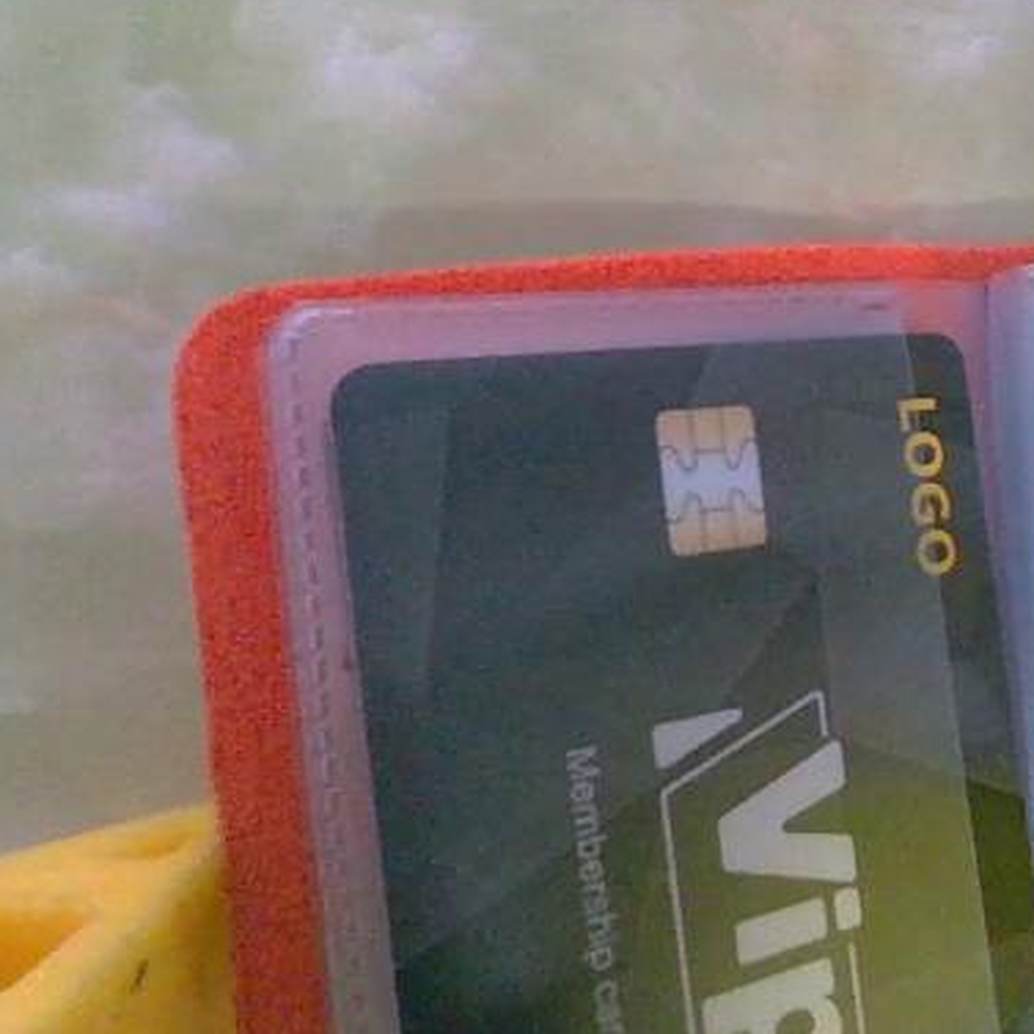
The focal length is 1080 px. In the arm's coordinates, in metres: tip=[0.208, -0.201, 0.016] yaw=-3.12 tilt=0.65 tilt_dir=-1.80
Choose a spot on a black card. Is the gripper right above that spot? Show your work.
Black card: pixel (625, 666)
Spot straight below the gripper: (689, 782)
Gap right in the picture ≈ -0.008 m
Gap up in the picture ≈ 0.011 m
Picture right, in the arm's axes = (cos(yaw), sin(yaw)) = (cos(-3.12), sin(-3.12)) = (-1.000, -0.022)
Picture up, in the arm's axes = (-sin(yaw), cos(yaw)) = (0.022, -1.000)
Move = gap right * picture right + gap up * picture up = -0.008 * (-1.000, -0.022) + 0.011 * (0.022, -1.000) = (0.008, -0.011) m
Goal = tip + move = (0.208, -0.201) + (0.008, -0.011) = (0.216, -0.212) m
Distance to move = sqrt(0.008^2 + (-0.011)^2) = 0.014 m
Lined up (within 0.02 m)? 0.014 < 0.02, so yes
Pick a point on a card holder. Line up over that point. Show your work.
Card holder: pixel (240, 614)
Spot straight below the gripper: (689, 782)
Gap right in the picture ≈ -0.035 m
Gap up in the picture ≈ 0.015 m
Picture right, in the arm's axes = (cos(yaw), sin(yaw)) = (cos(-3.12), sin(-3.12)) = (-1.000, -0.022)
Picture up, in the arm's axes = (-sin(yaw), cos(yaw)) = (0.022, -1.000)
Move = gap right * picture right + gap up * picture up = -0.035 * (-1.000, -0.022) + 0.015 * (0.022, -1.000) = (0.035, -0.014) m
Goal = tip + move = (0.208, -0.201) + (0.035, -0.014) = (0.243, -0.215) m
Distance to move = sqrt(0.035^2 + (-0.014)^2) = 0.038 m
Lined up before the move (within 0.02 m)? 0.038 >= 0.02, so no
